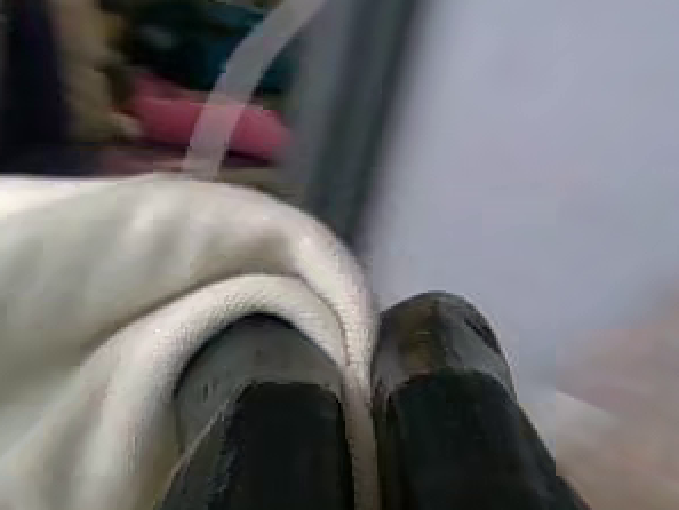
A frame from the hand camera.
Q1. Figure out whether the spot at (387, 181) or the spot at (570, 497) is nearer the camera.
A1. spot at (570, 497)

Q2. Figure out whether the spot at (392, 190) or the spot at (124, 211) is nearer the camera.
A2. spot at (124, 211)

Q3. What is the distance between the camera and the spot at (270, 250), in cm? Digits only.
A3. 9.6

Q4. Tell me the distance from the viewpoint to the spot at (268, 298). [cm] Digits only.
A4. 9.1

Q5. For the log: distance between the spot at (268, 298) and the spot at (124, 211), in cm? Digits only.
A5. 1.9

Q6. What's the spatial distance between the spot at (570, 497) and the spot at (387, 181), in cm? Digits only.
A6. 79.2

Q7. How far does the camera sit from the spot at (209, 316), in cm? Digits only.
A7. 9.1

